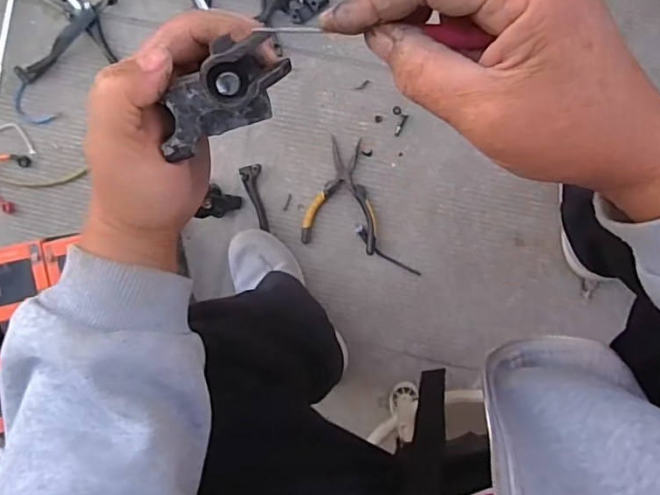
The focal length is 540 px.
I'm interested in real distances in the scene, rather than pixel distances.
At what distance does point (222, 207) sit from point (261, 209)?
0.180 feet

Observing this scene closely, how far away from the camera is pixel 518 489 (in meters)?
0.254

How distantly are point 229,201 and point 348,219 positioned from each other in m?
0.171

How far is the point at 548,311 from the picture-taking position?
755 mm

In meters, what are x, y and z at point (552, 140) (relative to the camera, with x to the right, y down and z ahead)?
(0.078, -0.038, 0.185)

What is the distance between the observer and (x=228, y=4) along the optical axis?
74.5 cm

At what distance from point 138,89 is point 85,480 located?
180 mm

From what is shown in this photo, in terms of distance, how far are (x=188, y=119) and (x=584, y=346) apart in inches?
12.86

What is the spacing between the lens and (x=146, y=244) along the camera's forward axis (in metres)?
0.275

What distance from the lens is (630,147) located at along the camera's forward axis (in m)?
0.187

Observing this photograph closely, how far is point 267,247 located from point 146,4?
398mm

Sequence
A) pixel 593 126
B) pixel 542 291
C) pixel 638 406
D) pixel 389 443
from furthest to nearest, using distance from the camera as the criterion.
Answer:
pixel 542 291
pixel 389 443
pixel 638 406
pixel 593 126

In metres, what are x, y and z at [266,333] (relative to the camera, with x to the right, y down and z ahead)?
(-0.062, 0.083, 0.546)

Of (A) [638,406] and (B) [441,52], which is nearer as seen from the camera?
(B) [441,52]

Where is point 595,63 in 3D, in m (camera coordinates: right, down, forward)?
(0.089, -0.061, 0.172)

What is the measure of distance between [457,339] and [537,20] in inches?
25.23

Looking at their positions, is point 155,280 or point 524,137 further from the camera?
point 155,280

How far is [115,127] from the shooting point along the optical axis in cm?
22.9

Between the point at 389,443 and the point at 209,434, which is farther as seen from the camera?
the point at 389,443

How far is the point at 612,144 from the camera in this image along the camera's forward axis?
7.32 inches

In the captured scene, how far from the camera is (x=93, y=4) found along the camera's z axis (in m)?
0.755

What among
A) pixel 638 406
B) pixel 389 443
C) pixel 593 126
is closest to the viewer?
pixel 593 126

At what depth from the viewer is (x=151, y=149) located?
248 millimetres
